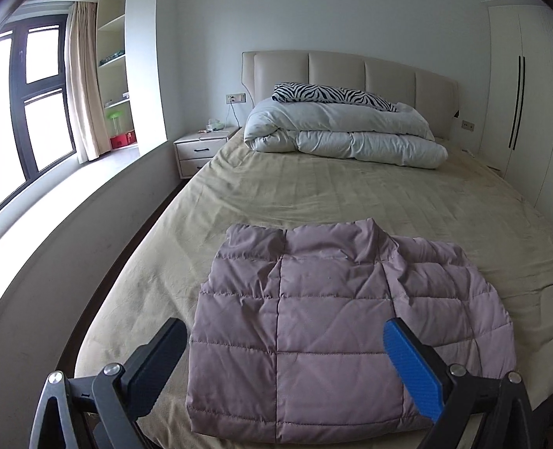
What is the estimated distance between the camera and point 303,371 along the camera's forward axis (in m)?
0.215

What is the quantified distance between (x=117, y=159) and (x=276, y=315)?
1855 millimetres

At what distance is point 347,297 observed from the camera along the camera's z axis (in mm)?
271

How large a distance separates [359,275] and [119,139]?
94.72 inches

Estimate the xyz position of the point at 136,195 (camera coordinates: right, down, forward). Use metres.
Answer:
(-0.938, -0.216, 1.400)

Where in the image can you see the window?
(29, 97)

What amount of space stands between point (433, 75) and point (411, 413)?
93.24 inches

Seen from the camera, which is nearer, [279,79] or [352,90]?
[352,90]

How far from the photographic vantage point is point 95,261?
3.325ft

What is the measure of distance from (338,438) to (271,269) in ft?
0.793

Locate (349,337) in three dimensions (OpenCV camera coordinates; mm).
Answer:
(78, 119, 227)

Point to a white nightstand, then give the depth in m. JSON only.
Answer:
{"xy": [202, 150], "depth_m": 1.835}

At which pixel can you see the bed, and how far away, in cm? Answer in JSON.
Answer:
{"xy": [361, 197], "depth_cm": 71.0}

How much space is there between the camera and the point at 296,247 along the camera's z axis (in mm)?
379

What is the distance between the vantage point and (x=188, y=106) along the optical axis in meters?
2.001

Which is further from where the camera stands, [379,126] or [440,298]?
[379,126]

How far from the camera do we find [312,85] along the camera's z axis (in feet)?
3.276

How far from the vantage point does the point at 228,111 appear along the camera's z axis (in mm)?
2010

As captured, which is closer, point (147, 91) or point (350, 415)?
point (350, 415)

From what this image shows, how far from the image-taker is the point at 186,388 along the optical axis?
25.0cm
